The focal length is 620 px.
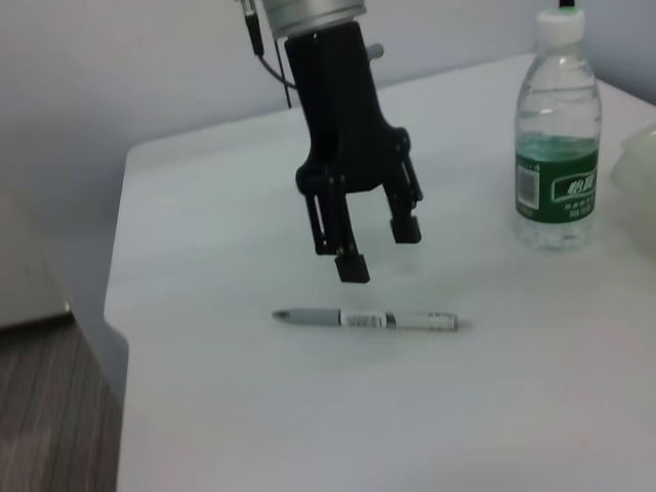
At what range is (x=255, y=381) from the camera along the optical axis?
0.423 metres

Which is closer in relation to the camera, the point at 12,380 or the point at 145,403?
the point at 145,403

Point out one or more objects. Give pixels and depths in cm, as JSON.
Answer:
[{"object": "bottle", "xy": [557, 133], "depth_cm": 44.1}, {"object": "pen", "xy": [368, 321], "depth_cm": 45.1}]

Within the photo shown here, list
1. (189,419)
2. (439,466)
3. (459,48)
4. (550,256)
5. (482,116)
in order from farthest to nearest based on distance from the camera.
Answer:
1. (459,48)
2. (482,116)
3. (550,256)
4. (189,419)
5. (439,466)

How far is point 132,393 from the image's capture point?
43.2 centimetres

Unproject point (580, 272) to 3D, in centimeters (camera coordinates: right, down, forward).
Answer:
(18.4, 1.8, 46.8)

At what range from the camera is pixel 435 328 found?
43.9 centimetres

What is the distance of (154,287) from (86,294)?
453 mm

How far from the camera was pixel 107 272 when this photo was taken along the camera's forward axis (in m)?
0.924

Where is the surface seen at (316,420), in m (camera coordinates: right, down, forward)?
(-0.012, 0.107, 0.386)

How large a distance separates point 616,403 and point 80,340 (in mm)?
1679

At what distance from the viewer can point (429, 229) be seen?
0.550 metres

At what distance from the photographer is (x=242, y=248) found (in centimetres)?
57.3

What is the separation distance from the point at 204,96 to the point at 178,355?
472 millimetres

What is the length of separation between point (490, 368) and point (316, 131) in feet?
0.620

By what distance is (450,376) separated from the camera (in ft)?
1.312

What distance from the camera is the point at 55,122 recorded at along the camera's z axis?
79.6 cm

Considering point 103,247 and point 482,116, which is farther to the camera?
point 103,247
